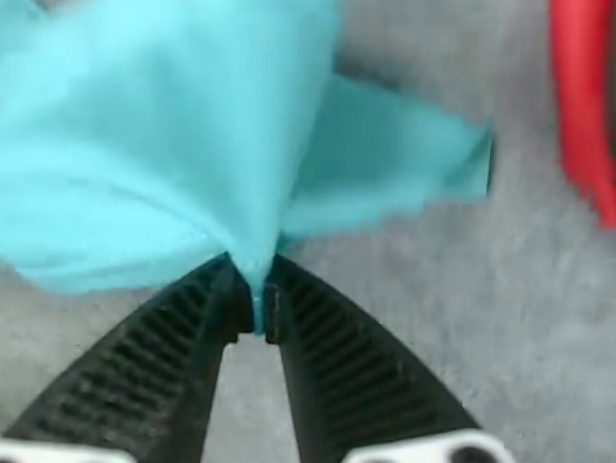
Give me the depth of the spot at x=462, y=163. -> 20.8 centimetres.
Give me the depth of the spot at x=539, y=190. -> 21.4 centimetres.
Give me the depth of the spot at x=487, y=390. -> 22.8 centimetres.
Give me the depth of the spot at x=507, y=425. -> 22.9 centimetres.
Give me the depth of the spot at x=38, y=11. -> 21.3 centimetres.
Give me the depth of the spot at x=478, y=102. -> 21.1 centimetres.
